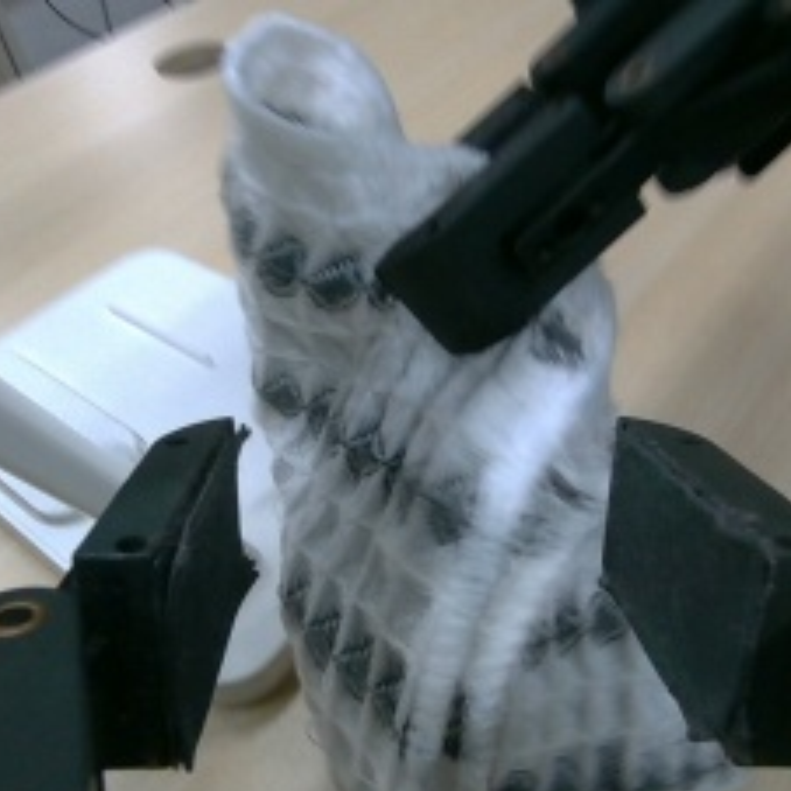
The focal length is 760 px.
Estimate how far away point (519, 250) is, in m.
0.120
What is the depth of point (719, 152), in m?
0.113
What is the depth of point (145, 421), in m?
0.247
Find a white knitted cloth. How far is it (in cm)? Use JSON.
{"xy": [484, 691], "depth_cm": 12.8}
